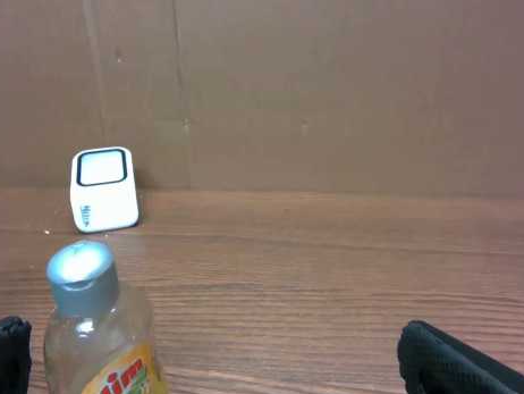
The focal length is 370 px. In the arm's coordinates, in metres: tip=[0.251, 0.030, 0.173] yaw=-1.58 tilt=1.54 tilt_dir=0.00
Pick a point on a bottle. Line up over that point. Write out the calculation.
Bottle: at (104, 372)
Where the gripper would land: below the picture
Offset right in the picture ≈ -0.061 m
Offset up in the picture ≈ 0.053 m
Picture right, in the arm's axes = (cos(yaw), sin(yaw)) = (cos(-1.58), sin(-1.58)) = (-0.009, -1.000)
Picture up, in the arm's axes = (-sin(yaw), cos(yaw)) = (1.000, -0.009)
Move = offset right * picture right + offset up * picture up = -0.061 * (-0.009, -1.000) + 0.053 * (1.000, -0.009) = (0.054, 0.061) m
Target = tip + move = (0.251, 0.030) + (0.054, 0.061) = (0.305, 0.091) m
Distance to move = sqrt(0.054^2 + 0.061^2) = 0.081 m
Already lined up (within 0.02 m)? 0.081 >= 0.02, so no
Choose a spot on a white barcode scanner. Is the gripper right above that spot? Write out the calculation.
White barcode scanner: at (104, 204)
Where the gripper would land: below the picture
Offset right in the picture ≈ -0.176 m
Offset up in the picture ≈ 0.386 m
Picture right, in the arm's axes = (cos(yaw), sin(yaw)) = (cos(-1.58), sin(-1.58)) = (-0.009, -1.000)
Picture up, in the arm's axes = (-sin(yaw), cos(yaw)) = (1.000, -0.009)
Move = offset right * picture right + offset up * picture up = -0.176 * (-0.009, -1.000) + 0.386 * (1.000, -0.009) = (0.388, 0.173) m
Target = tip + move = (0.251, 0.030) + (0.388, 0.173) = (0.639, 0.203) m
Distance to move = sqrt(0.388^2 + 0.173^2) = 0.425 m
Lined up (within 0.02 m)? 0.425 >= 0.02, so no
